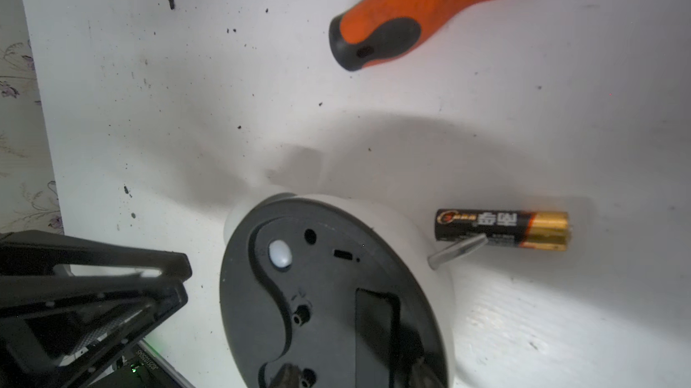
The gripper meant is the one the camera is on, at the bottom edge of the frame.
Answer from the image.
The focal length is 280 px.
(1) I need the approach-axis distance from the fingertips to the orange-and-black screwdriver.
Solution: 6.6 cm
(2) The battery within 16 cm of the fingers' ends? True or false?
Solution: True
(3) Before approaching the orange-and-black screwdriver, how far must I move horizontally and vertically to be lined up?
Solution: Right 2.4 cm / up 10.7 cm
